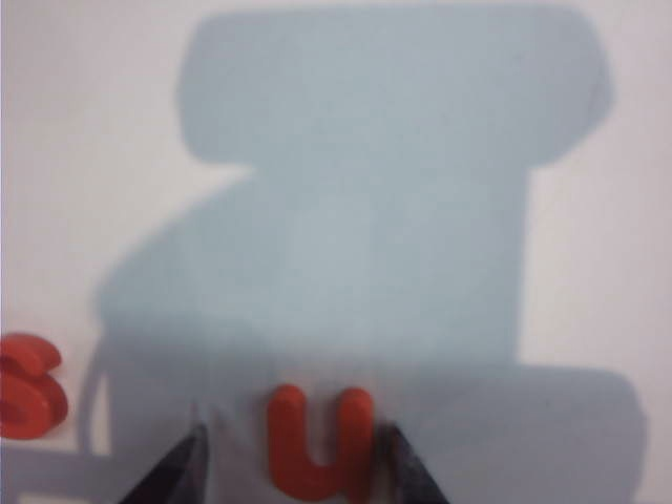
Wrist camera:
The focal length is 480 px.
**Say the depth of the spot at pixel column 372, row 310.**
9.9 centimetres

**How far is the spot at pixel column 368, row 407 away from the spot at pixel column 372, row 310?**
2.1 centimetres

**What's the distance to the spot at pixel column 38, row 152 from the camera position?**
10.3 centimetres

